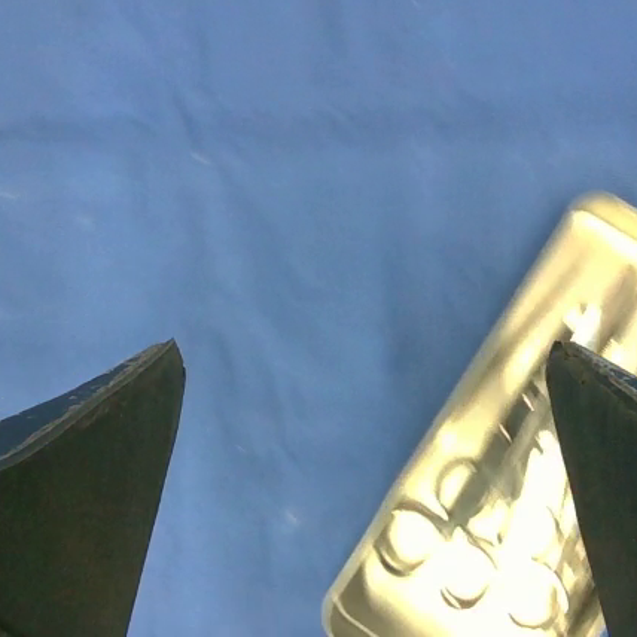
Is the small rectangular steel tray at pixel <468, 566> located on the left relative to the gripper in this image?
no
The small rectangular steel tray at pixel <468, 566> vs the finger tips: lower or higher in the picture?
lower
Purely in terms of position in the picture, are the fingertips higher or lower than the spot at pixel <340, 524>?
higher
